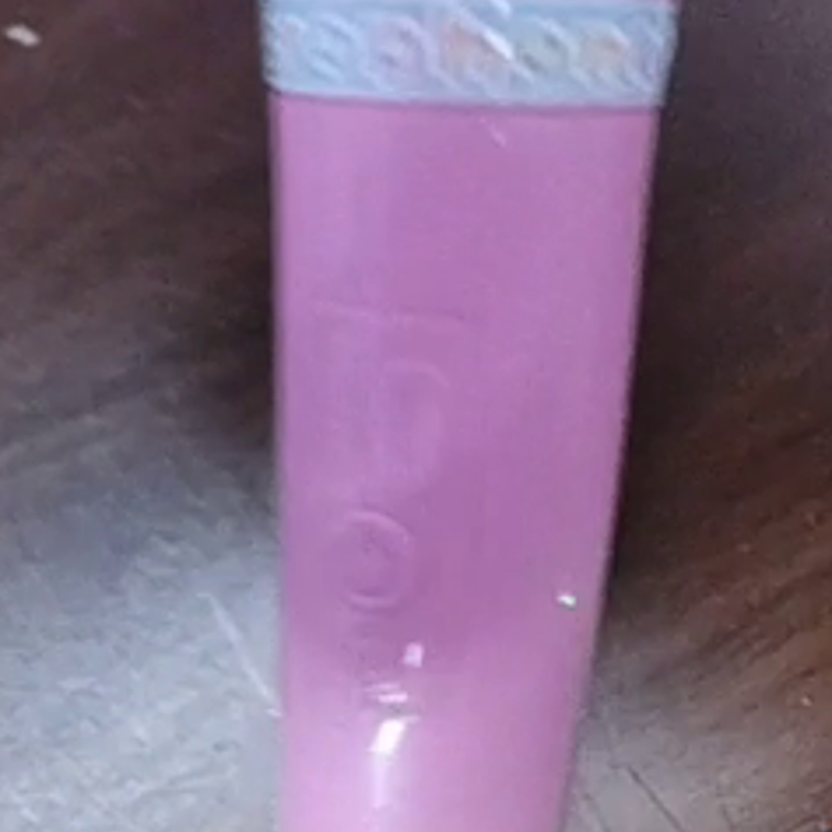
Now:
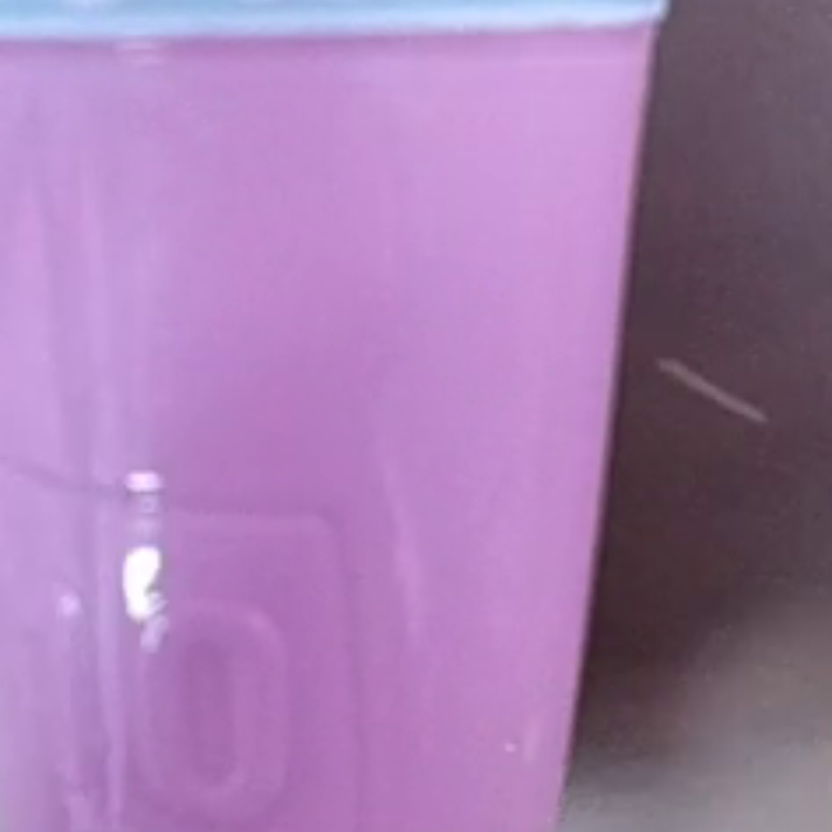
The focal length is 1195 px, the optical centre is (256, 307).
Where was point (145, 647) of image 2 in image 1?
moved
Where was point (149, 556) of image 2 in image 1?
moved
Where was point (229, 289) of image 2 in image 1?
moved
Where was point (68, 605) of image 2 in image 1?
moved
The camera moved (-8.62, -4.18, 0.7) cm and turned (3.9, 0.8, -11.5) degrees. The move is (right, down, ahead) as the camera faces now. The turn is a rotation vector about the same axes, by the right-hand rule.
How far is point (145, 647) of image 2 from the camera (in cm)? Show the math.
Same point in image 1: it moved, so can't triangulate
Estimated depth ≈ 5.0 cm
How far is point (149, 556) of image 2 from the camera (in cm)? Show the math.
Same point in image 1: it moved, so can't triangulate
Estimated depth ≈ 4.9 cm
